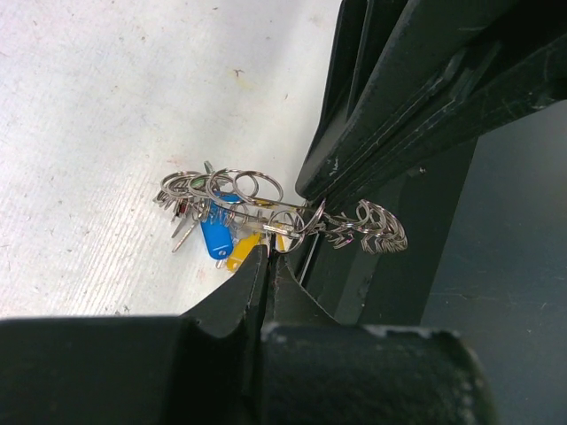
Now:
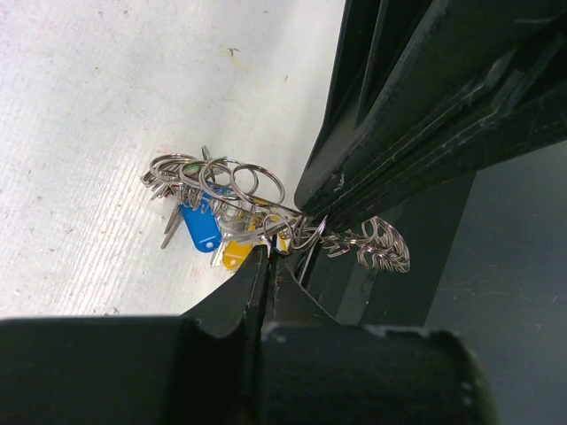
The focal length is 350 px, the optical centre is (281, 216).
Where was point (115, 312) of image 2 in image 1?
[125, 310]
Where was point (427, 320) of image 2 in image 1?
[421, 323]
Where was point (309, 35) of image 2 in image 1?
[307, 59]
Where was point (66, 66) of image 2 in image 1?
[88, 85]
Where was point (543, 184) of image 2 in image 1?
[527, 195]
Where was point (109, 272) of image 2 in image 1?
[121, 272]
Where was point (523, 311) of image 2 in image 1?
[513, 316]
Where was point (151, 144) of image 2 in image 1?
[163, 154]
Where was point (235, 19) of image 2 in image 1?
[240, 45]
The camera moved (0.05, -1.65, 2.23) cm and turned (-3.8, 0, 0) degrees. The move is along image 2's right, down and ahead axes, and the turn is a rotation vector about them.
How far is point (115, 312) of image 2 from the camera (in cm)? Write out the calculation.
Same point in image 1: (125, 310)
Lens distortion: small
Corrected for the turn = (125, 310) rotated by (3.8, 0, 0) degrees = (127, 286)
Parallax in y = 286 - 312 = -26 px
Pixels from centre = 286 - 216 = 70 px
Depth = (focal length * move down - pixels from centre * move ahead) / parallax = (350 * (-1.65) - 70 * 2.23) / (-26) = (-577.5 - 156.1) / (-26) = -733.6 / (-26) = 28.2 cm
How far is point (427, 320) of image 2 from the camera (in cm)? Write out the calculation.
Same point in image 1: (421, 323)
Lens distortion: small
Corrected for the turn = (421, 323) rotated by (3.8, 0, 0) degrees = (419, 298)
Parallax in y = 298 - 320 = -22 px
Pixels from centre = 298 - 216 = 82 px
Depth = (focal length * move down - pixels from centre * move ahead) / parallax = (350 * (-1.65) - 82 * 2.23) / (-22) = (-577.5 - 182.86) / (-22) = -760.36 / (-22) = 34.6 cm
